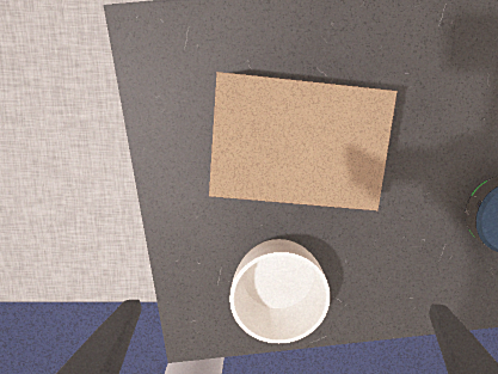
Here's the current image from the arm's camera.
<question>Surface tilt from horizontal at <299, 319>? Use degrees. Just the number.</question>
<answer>84</answer>
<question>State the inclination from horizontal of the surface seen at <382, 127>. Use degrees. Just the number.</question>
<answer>0</answer>
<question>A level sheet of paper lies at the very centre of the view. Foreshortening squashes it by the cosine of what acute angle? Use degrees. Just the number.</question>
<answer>14</answer>
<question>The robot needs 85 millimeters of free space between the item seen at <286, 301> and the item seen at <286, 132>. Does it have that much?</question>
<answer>no</answer>
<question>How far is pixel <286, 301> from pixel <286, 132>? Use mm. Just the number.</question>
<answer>223</answer>
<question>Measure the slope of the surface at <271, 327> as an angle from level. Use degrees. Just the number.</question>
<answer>86</answer>
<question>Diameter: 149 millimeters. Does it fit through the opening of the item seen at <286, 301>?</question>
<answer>no</answer>
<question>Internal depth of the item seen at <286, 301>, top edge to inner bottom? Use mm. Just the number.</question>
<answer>55</answer>
